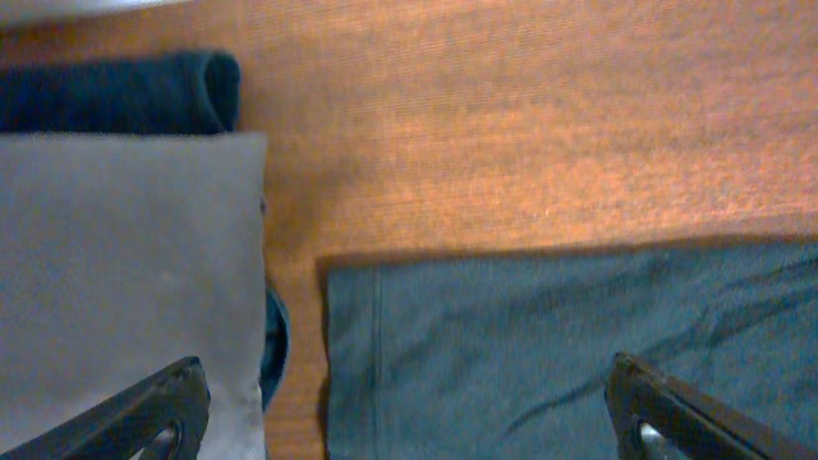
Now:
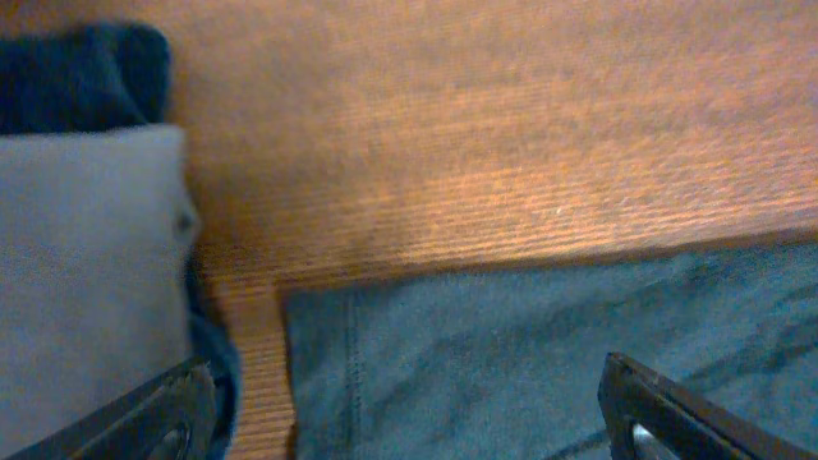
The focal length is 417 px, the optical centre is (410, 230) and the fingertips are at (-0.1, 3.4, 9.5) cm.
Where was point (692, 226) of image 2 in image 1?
[653, 229]
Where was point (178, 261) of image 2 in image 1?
[259, 243]
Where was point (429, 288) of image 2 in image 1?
[440, 270]
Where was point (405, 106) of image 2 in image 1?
[427, 124]
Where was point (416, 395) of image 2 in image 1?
[426, 354]
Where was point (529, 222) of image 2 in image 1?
[523, 220]
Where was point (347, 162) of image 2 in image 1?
[378, 167]
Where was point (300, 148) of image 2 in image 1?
[341, 154]
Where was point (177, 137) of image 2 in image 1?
[263, 142]
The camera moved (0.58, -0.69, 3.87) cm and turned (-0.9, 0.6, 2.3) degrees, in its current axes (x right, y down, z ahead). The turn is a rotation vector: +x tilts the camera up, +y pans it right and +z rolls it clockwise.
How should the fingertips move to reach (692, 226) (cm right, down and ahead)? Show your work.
In image 1: (653, 229)
Lens distortion: small
With the camera's turn undone = (653, 229) rotated by (0.9, -0.6, -2.3) degrees = (647, 213)
Shift in x = 647 - 692 = -45 px
Pixels from centre = 647 - 410 = 237 px
Depth = (focal length * move right - pixels from centre * move ahead) / shift = (417 * 0.58 - 237 * 3.87) / (-45) = (241.86 - 917.19) / (-45) = -675.33 / (-45) = 15.0 cm
Right of the camera ~ 10.3 cm
Down from the camera ~ -0.1 cm
From the fingertips = (right, down, depth) - fingertips = (10.3, -0.1, 15.0) - (-0.1, 3.4, 9.5) = (10.4, -3.5, 5.5) cm
Between the fingers? no
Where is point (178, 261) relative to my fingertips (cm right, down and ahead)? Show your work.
In image 1: (259, 243)
Lens distortion: small
With the camera's turn undone = (259, 243) rotated by (0.9, -0.6, -2.3) degrees = (255, 243)
Shift in x = 255 - 178 = 77 px
Pixels from centre = 255 - 410 = -155 px
Depth = (focal length * move right - pixels from centre * move ahead) / shift = (417 * 0.58 - (-155) * 3.87) / 77 = (241.86 - (-599.85)) / 77 = 841.71 / 77 = 10.9 cm
Right of the camera = (x - centre x) * depth / focal length = (178 - 410) * 10.9 / 417 = -6.1 cm
Down from the camera = (y - centre y) * depth / focal length = (261 - 230) * 10.9 / 417 = 0.8 cm
From the fingertips = (right, down, depth) - fingertips = (-6.1, 0.8, 10.9) - (-0.1, 3.4, 9.5) = (-6.0, -2.6, 1.4) cm
Between the fingers? no
